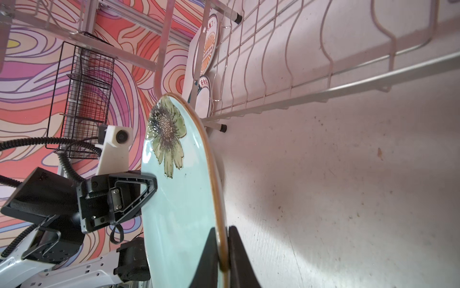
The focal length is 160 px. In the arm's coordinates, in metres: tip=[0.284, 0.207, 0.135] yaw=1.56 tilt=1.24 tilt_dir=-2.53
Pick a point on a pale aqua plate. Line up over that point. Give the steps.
Pale aqua plate: at (182, 210)
Going straight down, the gripper lands at: (329, 228)
Gap right in the picture: about -0.074 m
Gap up in the picture: about 0.016 m
Picture right, in the arm's axes = (cos(yaw), sin(yaw)) = (cos(1.56), sin(1.56)) = (0.011, 1.000)
Picture up, in the arm's axes = (-sin(yaw), cos(yaw)) = (-1.000, 0.011)
Move = gap right * picture right + gap up * picture up = -0.074 * (0.011, 1.000) + 0.016 * (-1.000, 0.011) = (-0.017, -0.074) m
Goal = tip + move = (0.284, 0.207) + (-0.017, -0.074) = (0.267, 0.133) m
Distance to move = sqrt((-0.017)^2 + (-0.074)^2) = 0.076 m
Lined up already (within 0.02 m)? 0.076 >= 0.02, so no
